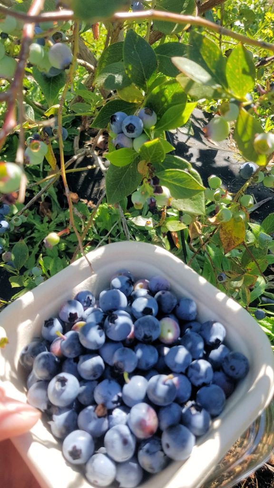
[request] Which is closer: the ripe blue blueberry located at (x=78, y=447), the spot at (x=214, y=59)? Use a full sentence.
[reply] Of the ripe blue blueberry located at (x=78, y=447) and the spot at (x=214, y=59), the lower depth value goes to the spot at (x=214, y=59).
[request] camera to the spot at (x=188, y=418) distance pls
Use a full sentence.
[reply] The distance from the camera to the spot at (x=188, y=418) comes out to 0.211 m.
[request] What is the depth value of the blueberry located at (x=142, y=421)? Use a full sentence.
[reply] The camera sees the blueberry located at (x=142, y=421) at a depth of 0.208 m.
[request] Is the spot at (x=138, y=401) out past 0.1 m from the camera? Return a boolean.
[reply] true
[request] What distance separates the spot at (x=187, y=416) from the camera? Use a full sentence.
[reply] The scene depth at the spot at (x=187, y=416) is 0.212 m.
